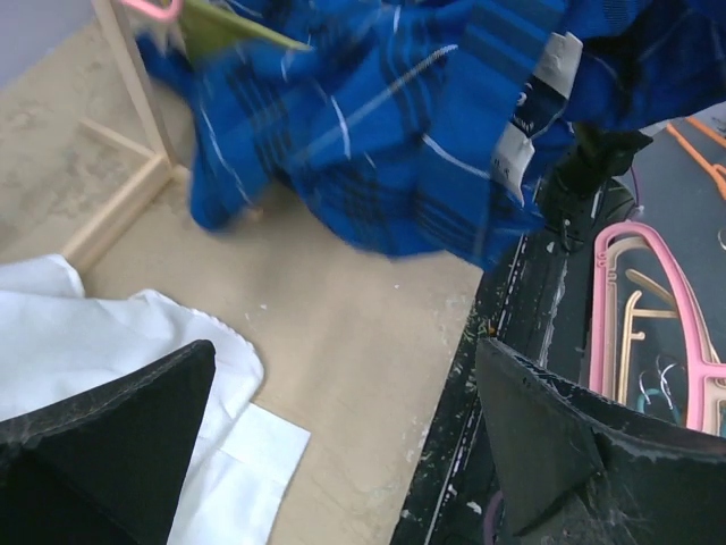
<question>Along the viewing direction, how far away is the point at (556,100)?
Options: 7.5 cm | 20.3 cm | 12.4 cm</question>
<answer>20.3 cm</answer>
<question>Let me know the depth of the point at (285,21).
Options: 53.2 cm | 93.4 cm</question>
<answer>53.2 cm</answer>
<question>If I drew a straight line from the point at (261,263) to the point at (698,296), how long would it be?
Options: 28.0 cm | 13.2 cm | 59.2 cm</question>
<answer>59.2 cm</answer>
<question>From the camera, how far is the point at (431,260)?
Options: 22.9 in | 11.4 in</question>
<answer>22.9 in</answer>
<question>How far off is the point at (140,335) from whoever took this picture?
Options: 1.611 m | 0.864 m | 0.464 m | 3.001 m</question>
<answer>0.464 m</answer>
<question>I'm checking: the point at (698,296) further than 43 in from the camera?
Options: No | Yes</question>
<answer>No</answer>
